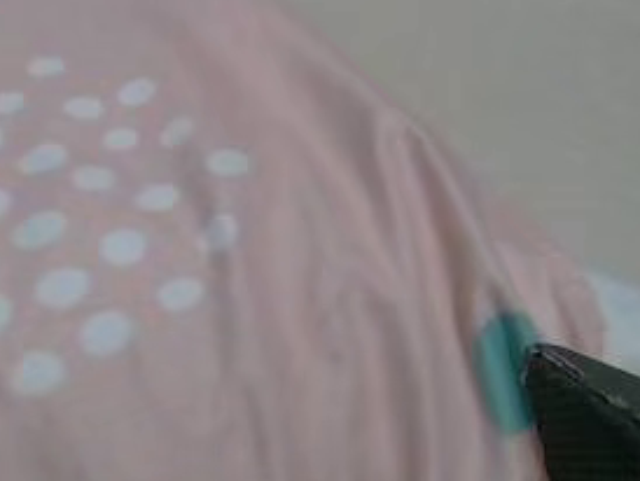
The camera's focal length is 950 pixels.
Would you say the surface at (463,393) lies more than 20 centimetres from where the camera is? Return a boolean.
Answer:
True
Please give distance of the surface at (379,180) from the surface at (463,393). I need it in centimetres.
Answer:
7.2 centimetres.
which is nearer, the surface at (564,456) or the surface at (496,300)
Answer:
The surface at (564,456).
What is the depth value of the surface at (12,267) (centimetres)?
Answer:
27.1 centimetres.
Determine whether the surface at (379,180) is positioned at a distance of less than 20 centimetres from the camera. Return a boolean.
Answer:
False
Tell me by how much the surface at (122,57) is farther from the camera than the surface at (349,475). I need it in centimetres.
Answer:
6.5 centimetres.
